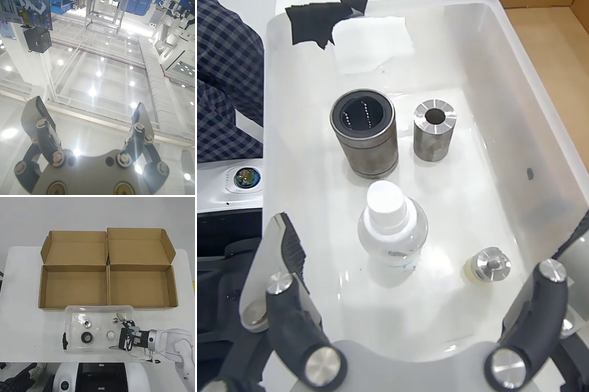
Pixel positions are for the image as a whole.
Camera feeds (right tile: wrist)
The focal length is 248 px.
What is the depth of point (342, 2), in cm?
19.4
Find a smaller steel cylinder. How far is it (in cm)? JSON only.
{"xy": [434, 135], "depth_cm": 21.5}
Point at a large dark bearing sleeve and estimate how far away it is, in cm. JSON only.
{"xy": [365, 137], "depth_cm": 18.7}
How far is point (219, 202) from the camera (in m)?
0.46
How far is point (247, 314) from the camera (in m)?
0.08
